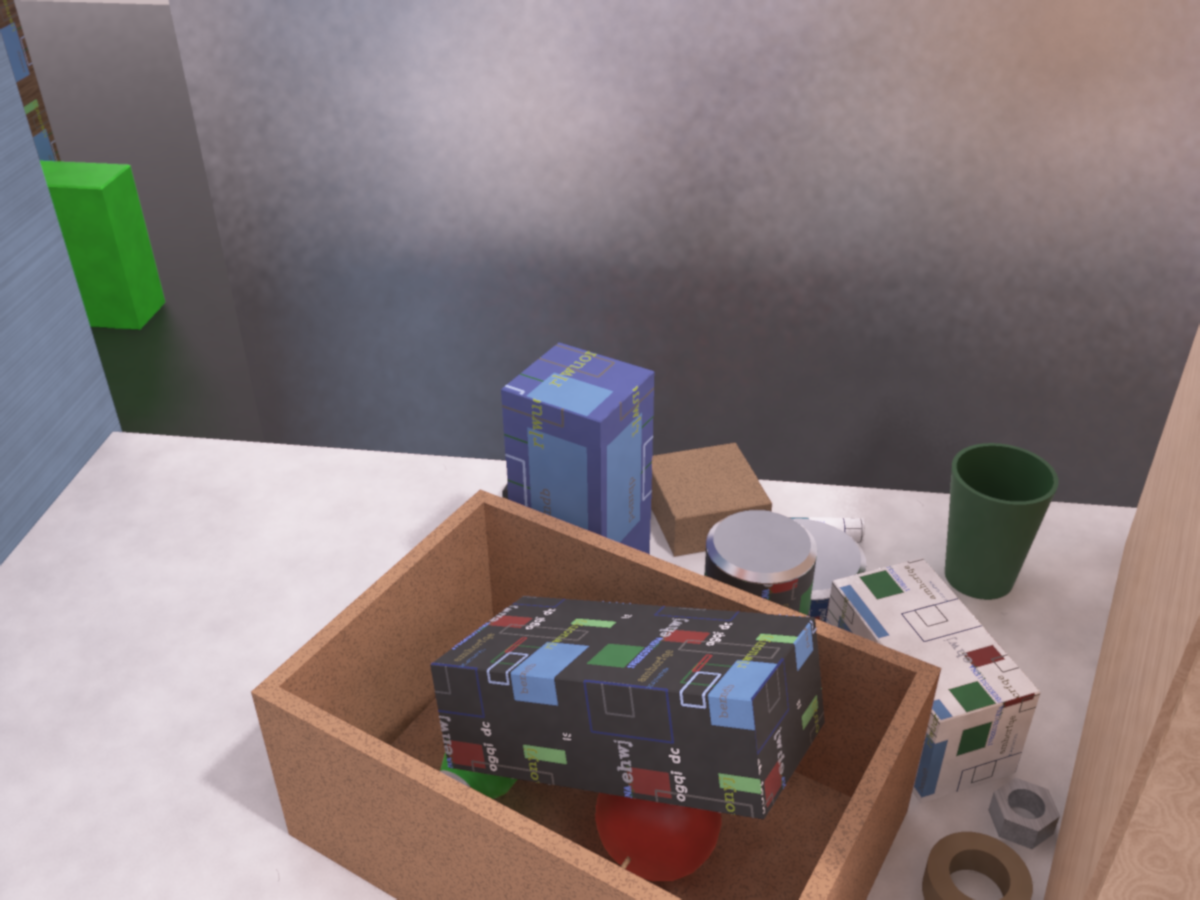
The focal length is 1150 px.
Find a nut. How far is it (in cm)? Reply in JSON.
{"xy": [1029, 802], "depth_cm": 67.0}
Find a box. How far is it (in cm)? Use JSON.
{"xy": [635, 701], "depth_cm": 54.2}
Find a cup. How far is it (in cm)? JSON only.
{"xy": [993, 524], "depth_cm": 77.1}
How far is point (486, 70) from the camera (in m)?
1.076
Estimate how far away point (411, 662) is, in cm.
70.4
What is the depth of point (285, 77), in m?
1.106
